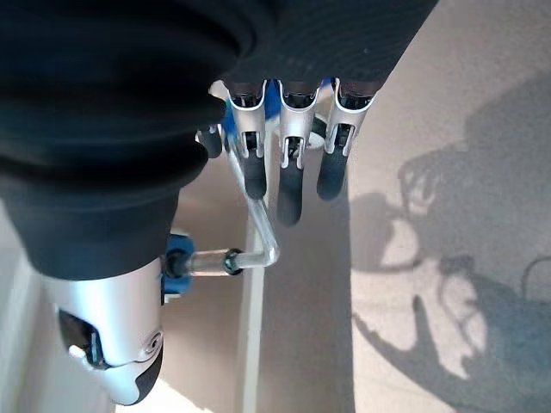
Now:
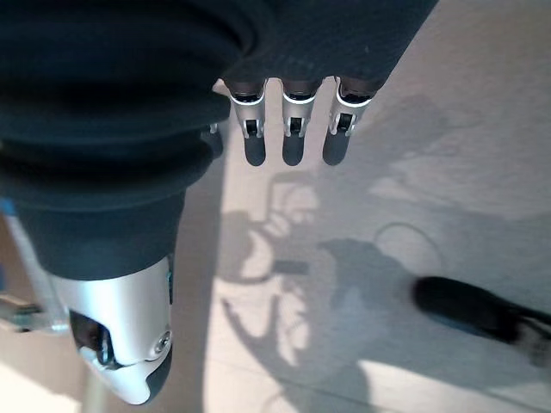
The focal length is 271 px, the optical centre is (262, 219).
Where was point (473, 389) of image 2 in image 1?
out of view
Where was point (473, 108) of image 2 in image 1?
out of view
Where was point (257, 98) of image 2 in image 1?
on the gripper
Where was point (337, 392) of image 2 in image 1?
out of view
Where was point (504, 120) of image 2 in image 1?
out of view
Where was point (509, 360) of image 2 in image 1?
out of view
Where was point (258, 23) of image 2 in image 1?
on the gripper
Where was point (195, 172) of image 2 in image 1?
on the gripper
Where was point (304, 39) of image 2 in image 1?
on the gripper
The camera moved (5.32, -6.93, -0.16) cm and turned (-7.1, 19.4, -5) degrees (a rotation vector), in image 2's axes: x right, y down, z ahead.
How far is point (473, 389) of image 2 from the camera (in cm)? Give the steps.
Match in image 1: out of view, so can't triangulate
Depth: about 41.2 cm
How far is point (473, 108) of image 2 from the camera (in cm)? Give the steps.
Match in image 1: out of view, so can't triangulate
Depth: about 43.5 cm
